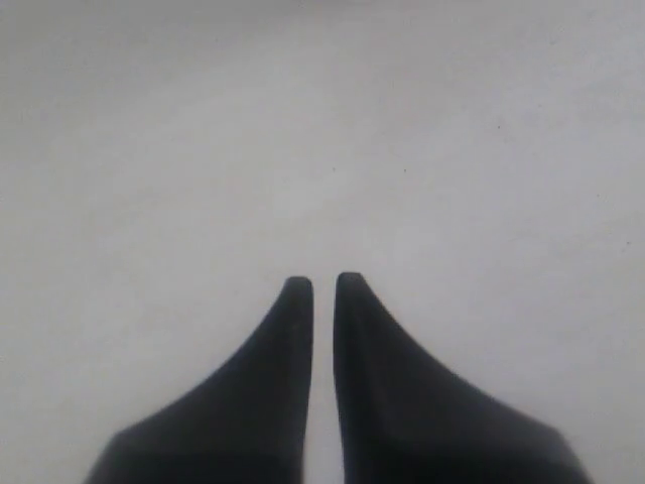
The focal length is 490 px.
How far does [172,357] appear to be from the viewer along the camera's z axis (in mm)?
377

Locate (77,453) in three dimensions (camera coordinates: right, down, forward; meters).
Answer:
(-0.179, 0.172, 0.369)

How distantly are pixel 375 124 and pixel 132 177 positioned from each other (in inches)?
8.39

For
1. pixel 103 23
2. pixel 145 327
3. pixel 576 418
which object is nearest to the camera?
pixel 576 418

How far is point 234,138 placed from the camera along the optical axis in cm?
42.3

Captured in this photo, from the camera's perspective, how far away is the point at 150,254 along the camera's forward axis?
0.407 m

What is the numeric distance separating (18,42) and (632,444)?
0.615m

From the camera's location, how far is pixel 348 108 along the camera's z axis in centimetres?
41.1

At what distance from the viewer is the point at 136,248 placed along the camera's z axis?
1.347 feet

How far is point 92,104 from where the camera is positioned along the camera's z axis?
1.513 ft

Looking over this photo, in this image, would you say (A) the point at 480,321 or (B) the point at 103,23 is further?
(B) the point at 103,23

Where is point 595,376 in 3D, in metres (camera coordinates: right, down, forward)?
(0.176, 0.101, 0.321)

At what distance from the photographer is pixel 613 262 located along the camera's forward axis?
0.339 m

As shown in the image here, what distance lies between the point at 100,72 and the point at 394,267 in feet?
1.085

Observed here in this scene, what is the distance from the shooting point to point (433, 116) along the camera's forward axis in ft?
1.294

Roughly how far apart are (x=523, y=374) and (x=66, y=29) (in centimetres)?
50.7

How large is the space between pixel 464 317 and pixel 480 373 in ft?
0.124

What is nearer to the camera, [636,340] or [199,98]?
[636,340]

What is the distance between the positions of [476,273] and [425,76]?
6.52 inches

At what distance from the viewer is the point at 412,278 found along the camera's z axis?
0.361 meters

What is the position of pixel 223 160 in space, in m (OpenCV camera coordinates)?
(-0.082, -0.050, 0.420)

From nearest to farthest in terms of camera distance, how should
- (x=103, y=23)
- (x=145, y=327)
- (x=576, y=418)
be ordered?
(x=576, y=418) < (x=145, y=327) < (x=103, y=23)
